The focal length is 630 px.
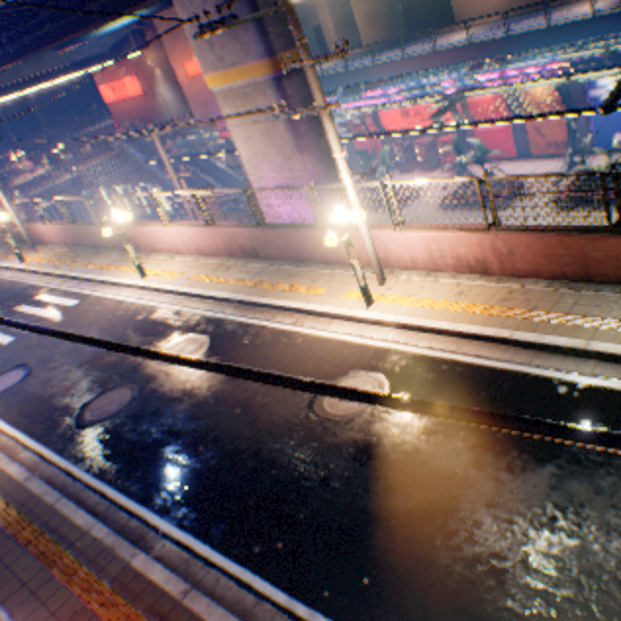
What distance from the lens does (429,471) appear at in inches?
355

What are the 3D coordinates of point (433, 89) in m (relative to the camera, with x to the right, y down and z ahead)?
(7.87, -13.86, 38.51)

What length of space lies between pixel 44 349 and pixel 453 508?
14.5 meters

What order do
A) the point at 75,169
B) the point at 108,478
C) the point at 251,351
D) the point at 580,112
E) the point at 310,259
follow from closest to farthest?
the point at 108,478, the point at 251,351, the point at 310,259, the point at 580,112, the point at 75,169

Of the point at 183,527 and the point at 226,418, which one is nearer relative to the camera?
the point at 183,527

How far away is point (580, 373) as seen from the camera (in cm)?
960

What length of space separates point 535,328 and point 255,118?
10.8 meters

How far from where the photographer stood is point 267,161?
1874cm

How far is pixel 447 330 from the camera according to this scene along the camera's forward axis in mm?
11818

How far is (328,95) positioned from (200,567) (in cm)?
3500

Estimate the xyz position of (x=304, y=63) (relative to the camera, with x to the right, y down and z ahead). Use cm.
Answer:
(-6, -485, 1238)

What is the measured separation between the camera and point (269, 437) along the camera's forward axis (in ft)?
36.9

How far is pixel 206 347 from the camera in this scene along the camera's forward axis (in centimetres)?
1538

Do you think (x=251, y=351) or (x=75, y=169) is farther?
(x=75, y=169)

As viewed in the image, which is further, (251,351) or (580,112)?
(580,112)

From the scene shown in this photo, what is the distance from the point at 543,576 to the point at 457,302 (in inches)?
255

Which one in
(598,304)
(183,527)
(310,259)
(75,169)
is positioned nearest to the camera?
(183,527)

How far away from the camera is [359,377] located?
11864 millimetres

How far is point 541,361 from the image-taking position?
10217 millimetres

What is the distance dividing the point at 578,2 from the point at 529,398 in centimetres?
4758

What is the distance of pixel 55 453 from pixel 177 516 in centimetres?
443

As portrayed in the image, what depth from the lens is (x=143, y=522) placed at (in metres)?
10.5

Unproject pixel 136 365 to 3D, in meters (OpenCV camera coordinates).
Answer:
(-4.15, 1.34, 15.91)
